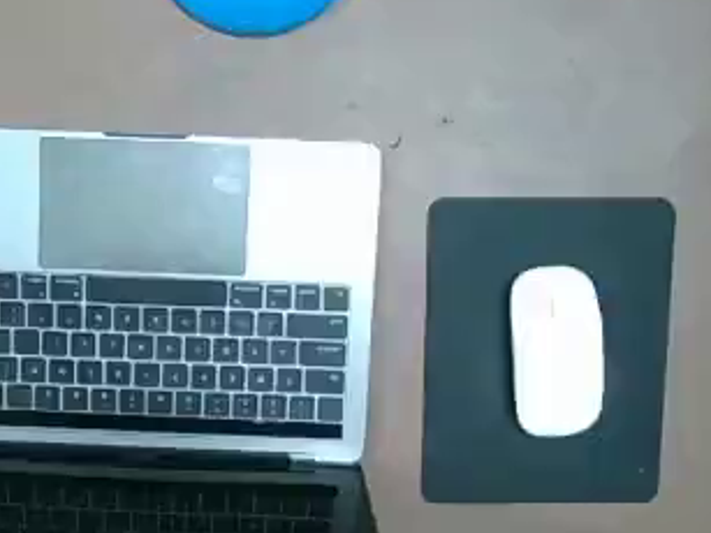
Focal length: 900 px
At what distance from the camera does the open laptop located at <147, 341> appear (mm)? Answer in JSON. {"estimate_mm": 582}
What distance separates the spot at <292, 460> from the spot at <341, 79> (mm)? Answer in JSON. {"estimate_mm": 253}
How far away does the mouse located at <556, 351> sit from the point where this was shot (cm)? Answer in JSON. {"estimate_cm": 59.2}
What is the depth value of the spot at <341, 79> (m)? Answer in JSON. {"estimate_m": 0.589}
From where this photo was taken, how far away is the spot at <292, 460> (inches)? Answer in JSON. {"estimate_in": 23.6}
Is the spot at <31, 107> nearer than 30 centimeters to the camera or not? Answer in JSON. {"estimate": false}
